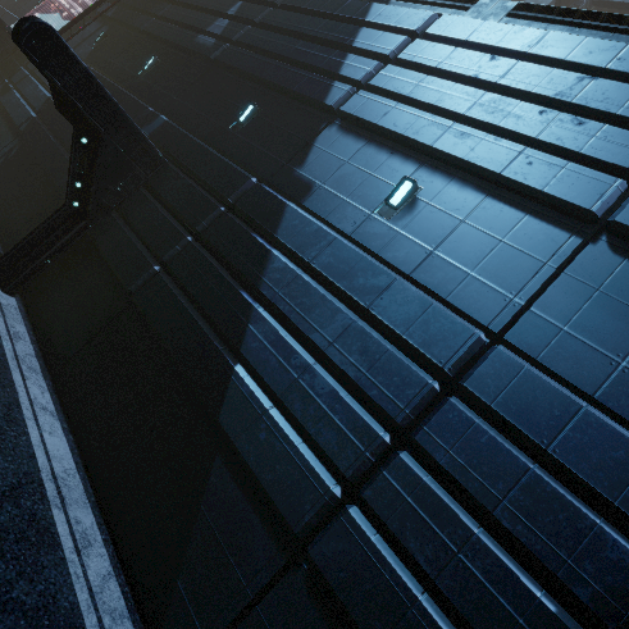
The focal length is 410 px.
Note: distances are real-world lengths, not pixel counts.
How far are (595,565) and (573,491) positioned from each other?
0.72 metres

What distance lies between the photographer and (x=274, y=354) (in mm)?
6580

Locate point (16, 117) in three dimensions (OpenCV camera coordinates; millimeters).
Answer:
(-11573, -7692, 16192)

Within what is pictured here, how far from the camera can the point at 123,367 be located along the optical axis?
7977 mm

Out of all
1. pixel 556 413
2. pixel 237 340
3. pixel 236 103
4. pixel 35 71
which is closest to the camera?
pixel 556 413

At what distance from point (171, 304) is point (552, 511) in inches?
269

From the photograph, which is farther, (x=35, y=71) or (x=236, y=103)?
(x=35, y=71)

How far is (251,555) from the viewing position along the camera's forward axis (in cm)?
550

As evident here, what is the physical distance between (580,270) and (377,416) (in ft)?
11.5

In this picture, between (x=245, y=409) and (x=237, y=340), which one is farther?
(x=237, y=340)

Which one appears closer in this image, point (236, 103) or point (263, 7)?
point (236, 103)

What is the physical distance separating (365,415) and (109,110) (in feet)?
28.2

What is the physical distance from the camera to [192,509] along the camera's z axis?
20.1 feet

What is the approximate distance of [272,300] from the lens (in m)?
7.12

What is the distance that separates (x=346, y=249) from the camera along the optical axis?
7.05 metres

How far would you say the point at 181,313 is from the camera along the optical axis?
307 inches

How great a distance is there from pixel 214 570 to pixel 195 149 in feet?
29.9

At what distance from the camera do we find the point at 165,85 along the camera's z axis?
43.6ft

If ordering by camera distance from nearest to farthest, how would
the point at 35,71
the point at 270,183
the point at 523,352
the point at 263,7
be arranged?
1. the point at 523,352
2. the point at 270,183
3. the point at 263,7
4. the point at 35,71

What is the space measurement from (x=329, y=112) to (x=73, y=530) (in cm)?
915

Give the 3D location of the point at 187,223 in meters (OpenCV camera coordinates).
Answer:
(-2.78, -2.02, 9.10)

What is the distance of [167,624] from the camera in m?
5.50

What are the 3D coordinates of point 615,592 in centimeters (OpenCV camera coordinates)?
(287, 264, 387)
